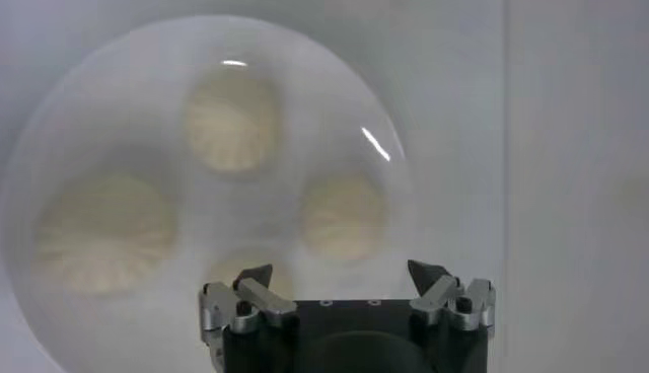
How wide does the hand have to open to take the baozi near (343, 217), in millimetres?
76 millimetres

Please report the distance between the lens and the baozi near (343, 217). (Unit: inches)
12.2 inches

